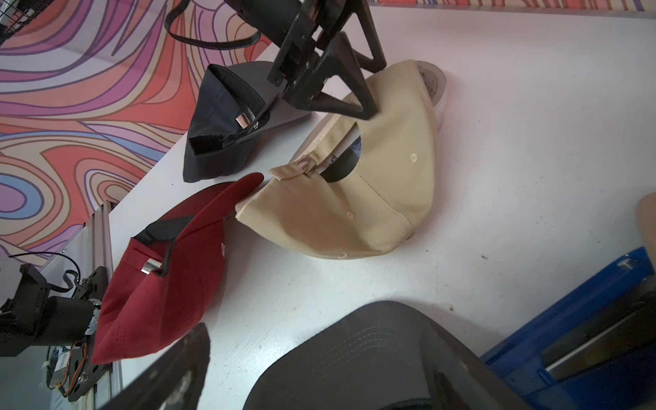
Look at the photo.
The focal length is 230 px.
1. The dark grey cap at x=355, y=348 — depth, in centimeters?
It's 20.3 centimeters away.
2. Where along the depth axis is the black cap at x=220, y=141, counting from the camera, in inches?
14.3 inches from the camera.
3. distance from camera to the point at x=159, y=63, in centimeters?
Approximately 51.7 centimeters.
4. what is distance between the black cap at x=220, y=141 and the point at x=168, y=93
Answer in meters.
Straight line: 0.317 meters.
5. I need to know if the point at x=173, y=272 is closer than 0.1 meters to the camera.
no
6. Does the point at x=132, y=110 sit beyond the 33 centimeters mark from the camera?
yes
